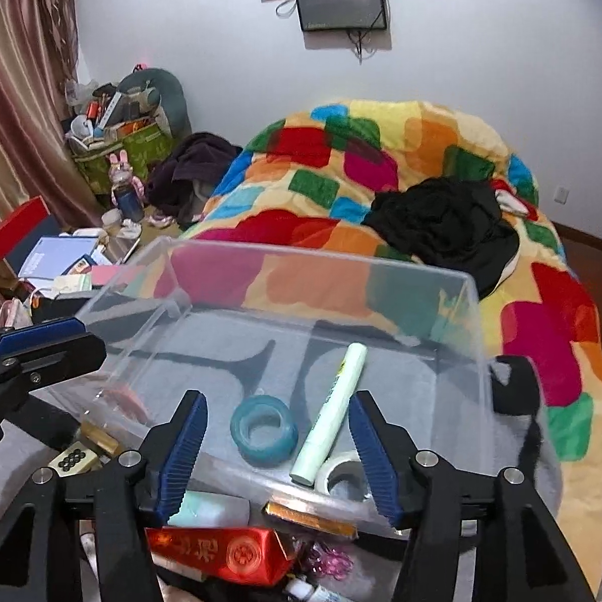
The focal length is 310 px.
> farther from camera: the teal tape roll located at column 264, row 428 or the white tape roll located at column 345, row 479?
The teal tape roll.
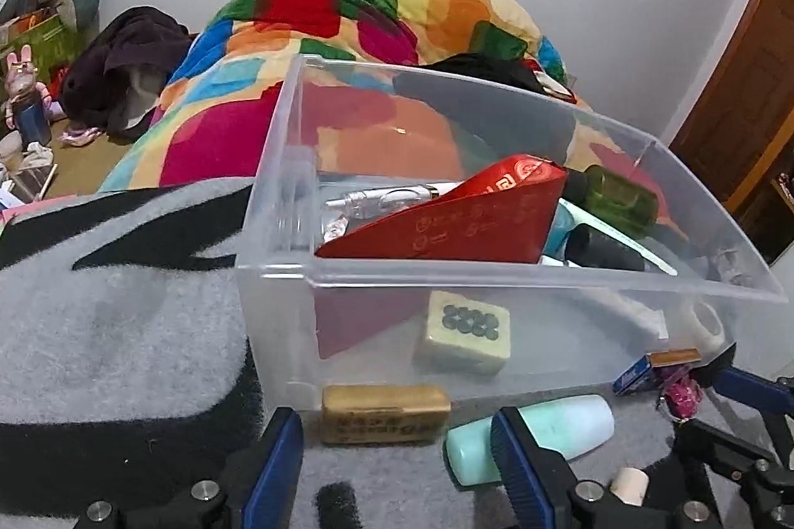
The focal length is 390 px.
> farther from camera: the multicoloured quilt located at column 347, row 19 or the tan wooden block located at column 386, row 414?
The multicoloured quilt.
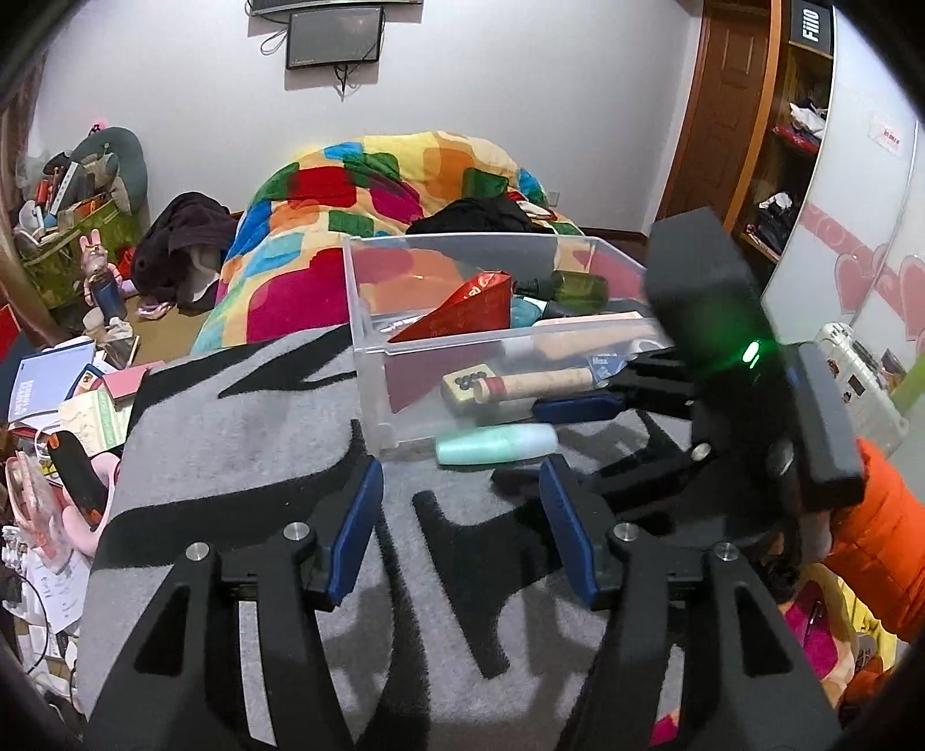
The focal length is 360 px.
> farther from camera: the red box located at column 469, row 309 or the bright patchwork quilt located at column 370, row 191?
The bright patchwork quilt.
